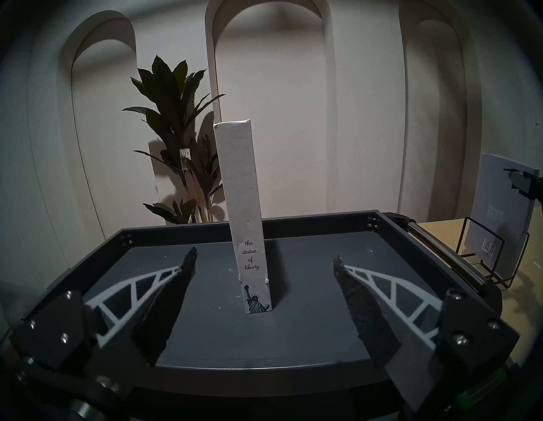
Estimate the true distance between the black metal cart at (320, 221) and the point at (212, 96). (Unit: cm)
Estimated: 118 centimetres.

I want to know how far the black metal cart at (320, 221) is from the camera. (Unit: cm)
Maybe 49 centimetres.

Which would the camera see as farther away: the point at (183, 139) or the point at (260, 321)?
The point at (183, 139) is farther.

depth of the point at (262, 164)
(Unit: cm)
It's roughly 159 centimetres from the lens.

